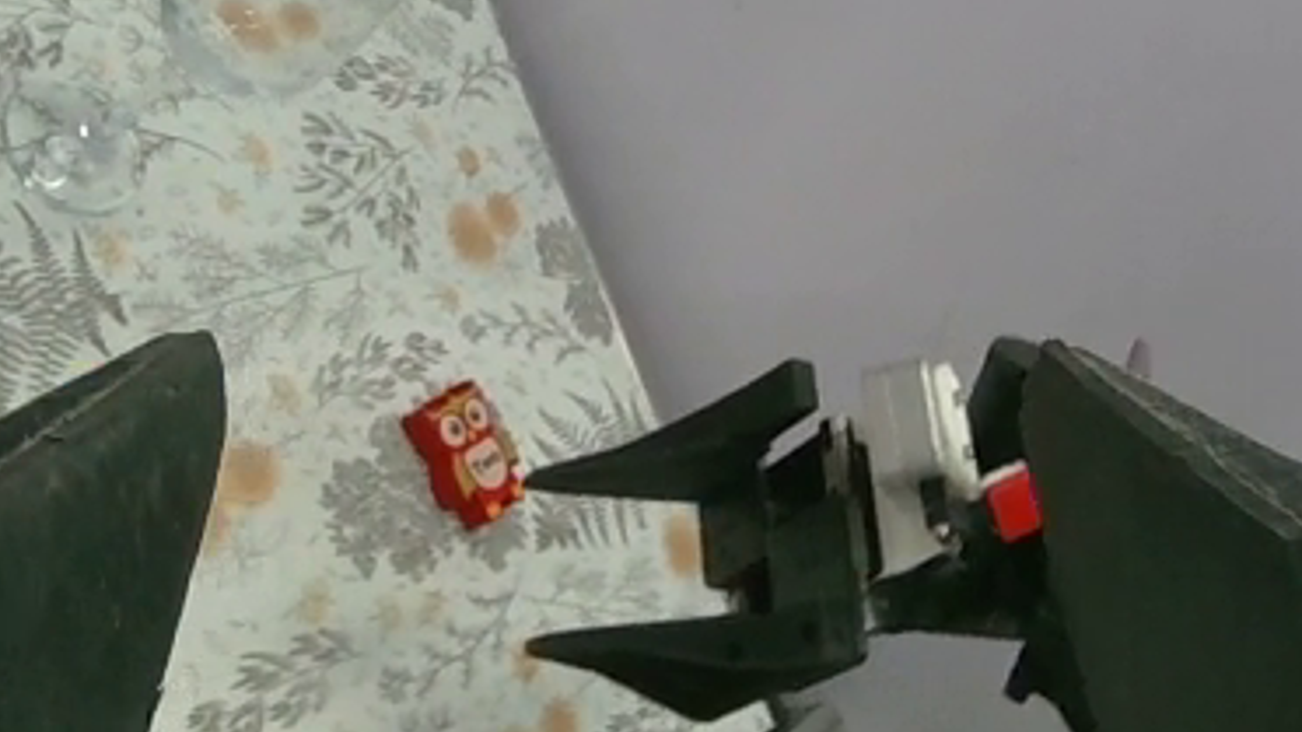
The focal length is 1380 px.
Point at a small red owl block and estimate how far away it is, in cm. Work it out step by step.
Pixel: (460, 436)
Edge pixels: (438, 398), (497, 517)
Span in pixels = sqrt((497 - 438)^2 + (517 - 398)^2) = 133 px
Actual span ≈ 7.0 cm
Distance = focal length * actual span / span in pixels = 1380 * 7.0 / 133 = 72.6 cm
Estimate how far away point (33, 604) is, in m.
0.103
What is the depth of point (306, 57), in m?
0.735
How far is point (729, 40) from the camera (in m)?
0.916
